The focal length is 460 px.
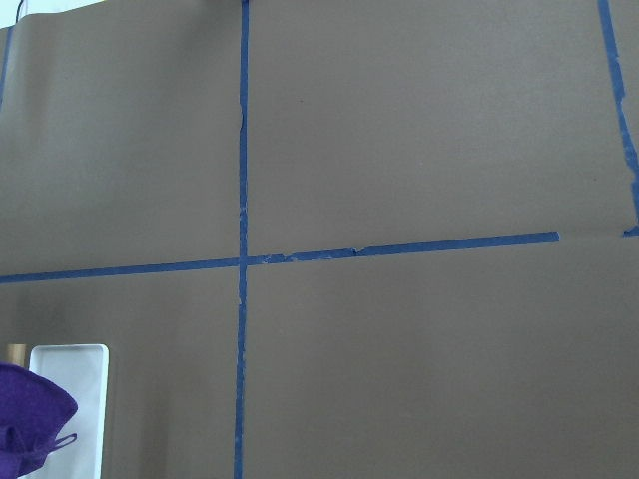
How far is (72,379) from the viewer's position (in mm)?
545

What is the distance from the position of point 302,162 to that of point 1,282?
43.5 centimetres

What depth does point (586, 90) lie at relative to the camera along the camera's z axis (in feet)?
1.502

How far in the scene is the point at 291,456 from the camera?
0.458m

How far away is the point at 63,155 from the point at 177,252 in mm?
239

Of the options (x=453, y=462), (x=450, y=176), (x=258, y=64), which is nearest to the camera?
(x=453, y=462)

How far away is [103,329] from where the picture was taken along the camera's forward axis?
0.550m

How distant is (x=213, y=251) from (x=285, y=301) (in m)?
0.107

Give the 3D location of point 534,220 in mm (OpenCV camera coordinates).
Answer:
(206, -17, 445)

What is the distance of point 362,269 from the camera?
48.0 cm

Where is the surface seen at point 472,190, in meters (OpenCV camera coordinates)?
(0.154, -0.049, 0.467)

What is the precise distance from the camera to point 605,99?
0.451 m

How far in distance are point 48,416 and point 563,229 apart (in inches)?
20.97

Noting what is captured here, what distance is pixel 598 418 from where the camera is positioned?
0.394 metres

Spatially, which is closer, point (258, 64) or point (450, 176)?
point (450, 176)

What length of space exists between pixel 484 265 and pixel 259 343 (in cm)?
24.5

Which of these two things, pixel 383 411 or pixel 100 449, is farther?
pixel 100 449

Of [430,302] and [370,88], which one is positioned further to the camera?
[370,88]

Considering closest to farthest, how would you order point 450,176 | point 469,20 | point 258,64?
point 450,176
point 469,20
point 258,64

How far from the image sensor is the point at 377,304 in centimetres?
46.8

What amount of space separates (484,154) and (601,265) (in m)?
0.151

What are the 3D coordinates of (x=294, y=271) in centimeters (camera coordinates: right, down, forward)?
(-2.9, 3.7, 50.1)

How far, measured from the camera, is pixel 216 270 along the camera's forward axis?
52.7 cm
